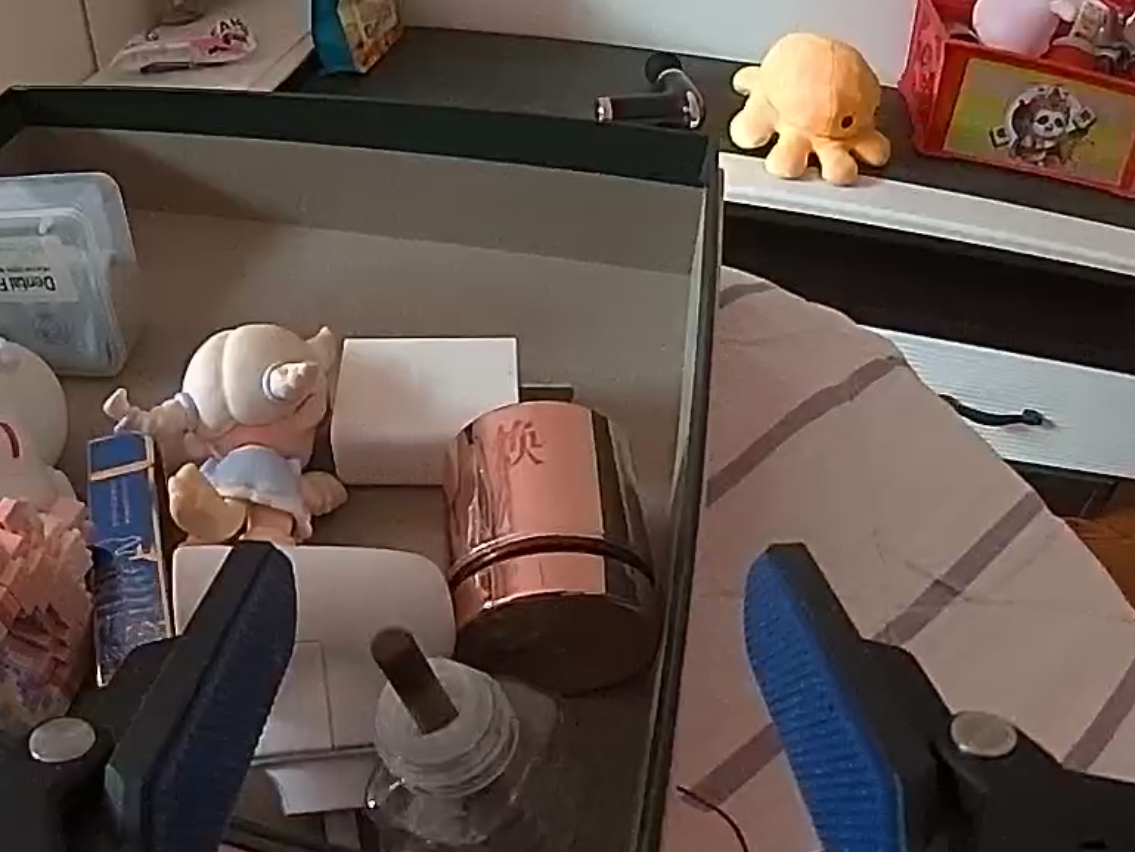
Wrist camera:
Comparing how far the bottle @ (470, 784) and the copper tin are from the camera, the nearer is the bottle.
